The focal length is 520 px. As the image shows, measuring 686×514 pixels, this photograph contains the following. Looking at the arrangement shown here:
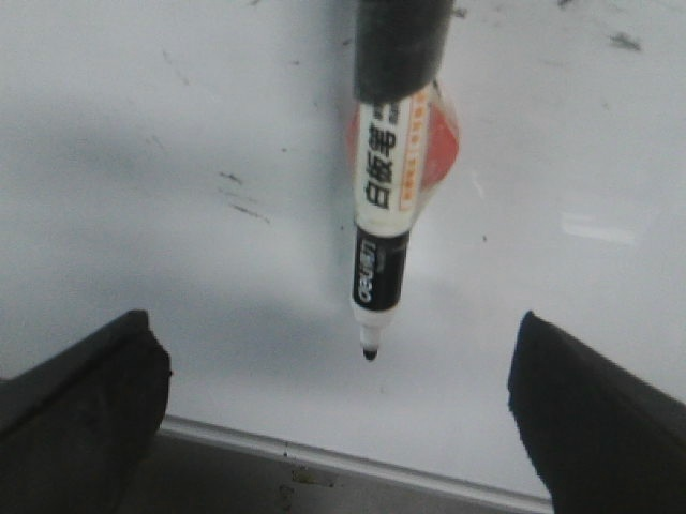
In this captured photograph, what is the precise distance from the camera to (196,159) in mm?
162

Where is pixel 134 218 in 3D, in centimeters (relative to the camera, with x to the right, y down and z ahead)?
(-7.2, -0.5, 18.2)

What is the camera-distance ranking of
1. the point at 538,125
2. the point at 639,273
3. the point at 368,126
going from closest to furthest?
1. the point at 368,126
2. the point at 538,125
3. the point at 639,273

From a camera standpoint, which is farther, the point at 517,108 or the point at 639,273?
the point at 639,273

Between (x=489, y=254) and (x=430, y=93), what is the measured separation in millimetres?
69

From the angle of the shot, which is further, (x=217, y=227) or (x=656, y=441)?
(x=217, y=227)

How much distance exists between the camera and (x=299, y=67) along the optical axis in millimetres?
138

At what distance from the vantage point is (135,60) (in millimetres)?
144

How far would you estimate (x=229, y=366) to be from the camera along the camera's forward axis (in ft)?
0.749

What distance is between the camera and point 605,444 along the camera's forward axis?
3.09 inches

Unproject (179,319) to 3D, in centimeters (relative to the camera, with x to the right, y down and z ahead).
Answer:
(-6.6, 3.5, 21.3)

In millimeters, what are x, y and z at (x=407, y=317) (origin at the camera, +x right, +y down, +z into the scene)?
(23, 30, 188)

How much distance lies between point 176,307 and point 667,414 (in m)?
0.176

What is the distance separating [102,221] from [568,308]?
161 millimetres

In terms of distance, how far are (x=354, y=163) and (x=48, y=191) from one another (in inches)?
4.51

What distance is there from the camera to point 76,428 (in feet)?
0.240

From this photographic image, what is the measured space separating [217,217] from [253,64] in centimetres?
5.6

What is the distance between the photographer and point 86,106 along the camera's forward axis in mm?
156

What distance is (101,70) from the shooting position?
14.8 centimetres

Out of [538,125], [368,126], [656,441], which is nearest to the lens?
[656,441]

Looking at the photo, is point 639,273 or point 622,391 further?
point 639,273

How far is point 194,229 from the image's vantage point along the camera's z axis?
0.180 metres
